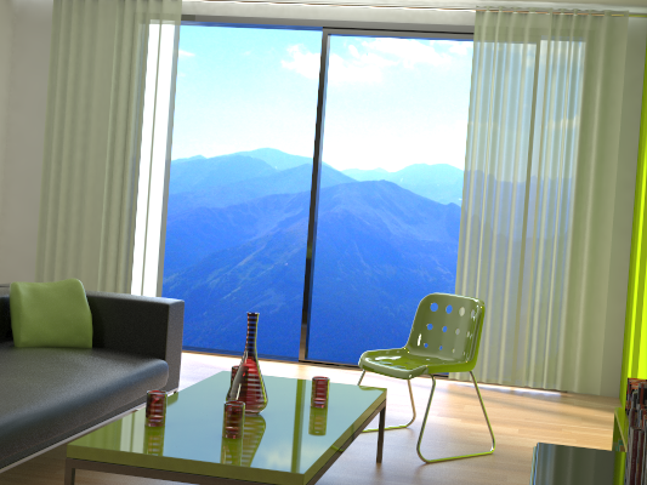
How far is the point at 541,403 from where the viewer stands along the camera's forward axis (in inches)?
272

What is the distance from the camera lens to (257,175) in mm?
13892

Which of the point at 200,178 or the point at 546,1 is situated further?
the point at 200,178

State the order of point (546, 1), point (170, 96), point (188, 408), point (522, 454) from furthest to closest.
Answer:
point (170, 96)
point (546, 1)
point (522, 454)
point (188, 408)

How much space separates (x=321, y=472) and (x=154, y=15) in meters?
4.96

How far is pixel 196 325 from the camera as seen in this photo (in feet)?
45.4

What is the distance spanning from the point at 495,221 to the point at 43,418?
399cm

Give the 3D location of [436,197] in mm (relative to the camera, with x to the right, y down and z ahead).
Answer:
(1444, -584, 13732)

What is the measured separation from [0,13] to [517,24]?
3.79 m

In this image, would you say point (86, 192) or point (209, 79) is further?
point (209, 79)

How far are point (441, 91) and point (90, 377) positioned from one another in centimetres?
962

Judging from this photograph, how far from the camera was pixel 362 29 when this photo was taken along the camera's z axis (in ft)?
25.1

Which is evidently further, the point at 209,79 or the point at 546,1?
the point at 209,79

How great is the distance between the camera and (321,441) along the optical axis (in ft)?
12.7

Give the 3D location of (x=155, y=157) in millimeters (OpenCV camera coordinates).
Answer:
(-1215, -622, 7816)

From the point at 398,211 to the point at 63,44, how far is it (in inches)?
261

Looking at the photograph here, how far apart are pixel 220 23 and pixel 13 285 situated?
126 inches

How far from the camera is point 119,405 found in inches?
192

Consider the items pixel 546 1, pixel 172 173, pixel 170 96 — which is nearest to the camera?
pixel 546 1

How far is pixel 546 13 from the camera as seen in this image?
7204 millimetres

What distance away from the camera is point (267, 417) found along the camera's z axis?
4.22 metres

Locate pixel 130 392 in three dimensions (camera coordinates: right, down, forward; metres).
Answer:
(-0.89, 0.69, 4.98)

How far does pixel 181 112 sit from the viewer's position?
13572 millimetres
